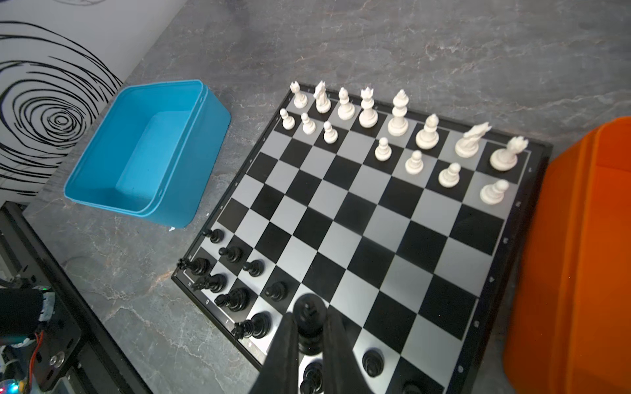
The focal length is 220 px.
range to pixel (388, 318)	0.179 m
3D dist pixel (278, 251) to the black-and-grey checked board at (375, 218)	0.102 m
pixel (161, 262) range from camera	0.286 m
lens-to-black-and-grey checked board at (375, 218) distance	0.209 m
